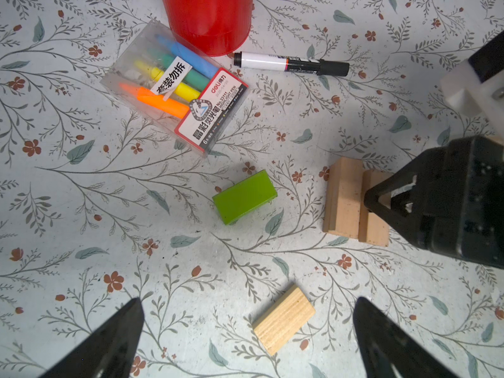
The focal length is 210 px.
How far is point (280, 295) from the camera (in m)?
0.229
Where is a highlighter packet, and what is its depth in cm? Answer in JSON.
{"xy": [162, 77], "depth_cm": 23.9}
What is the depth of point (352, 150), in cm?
26.4
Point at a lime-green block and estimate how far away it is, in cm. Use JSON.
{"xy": [250, 193], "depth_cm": 21.5}
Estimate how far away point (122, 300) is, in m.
0.215
